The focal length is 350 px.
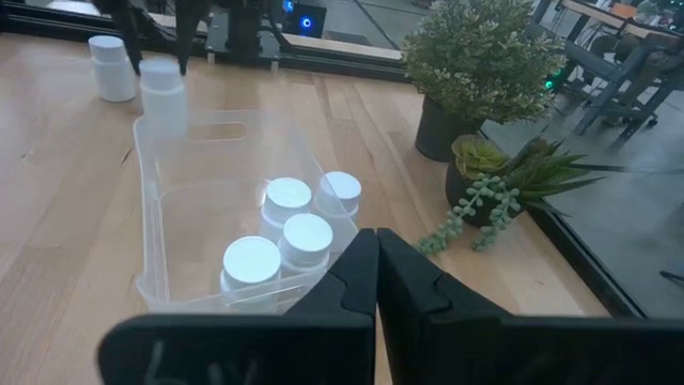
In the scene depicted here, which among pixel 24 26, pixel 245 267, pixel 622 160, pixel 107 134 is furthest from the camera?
pixel 622 160

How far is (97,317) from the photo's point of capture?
242 mm

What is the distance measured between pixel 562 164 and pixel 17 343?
46.0 cm

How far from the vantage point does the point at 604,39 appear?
306.7 cm

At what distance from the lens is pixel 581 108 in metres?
3.415

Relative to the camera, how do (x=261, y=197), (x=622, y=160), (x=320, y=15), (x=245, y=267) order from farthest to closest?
(x=622, y=160), (x=320, y=15), (x=261, y=197), (x=245, y=267)

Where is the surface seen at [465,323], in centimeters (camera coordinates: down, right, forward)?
(1.8, 1.7, 4.8)

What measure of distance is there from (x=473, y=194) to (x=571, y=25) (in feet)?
12.915

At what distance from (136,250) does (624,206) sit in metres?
2.962

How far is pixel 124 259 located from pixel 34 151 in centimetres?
18.0

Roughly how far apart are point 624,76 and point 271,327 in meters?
3.916

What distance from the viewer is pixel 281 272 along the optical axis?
23.9 centimetres

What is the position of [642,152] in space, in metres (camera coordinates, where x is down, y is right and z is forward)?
(-0.377, 2.763, 3.156)

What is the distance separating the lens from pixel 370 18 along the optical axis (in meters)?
3.701

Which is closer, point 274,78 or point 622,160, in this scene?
point 274,78

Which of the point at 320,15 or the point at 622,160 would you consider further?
the point at 622,160

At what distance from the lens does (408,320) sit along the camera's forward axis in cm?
7.0

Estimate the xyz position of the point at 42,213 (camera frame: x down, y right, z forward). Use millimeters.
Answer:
(17, -257, 296)

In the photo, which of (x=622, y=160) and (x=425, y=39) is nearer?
(x=425, y=39)

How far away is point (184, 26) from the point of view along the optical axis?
332 mm

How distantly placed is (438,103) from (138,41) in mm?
324

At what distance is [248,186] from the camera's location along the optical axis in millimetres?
377

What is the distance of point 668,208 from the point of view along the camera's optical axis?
2.466m
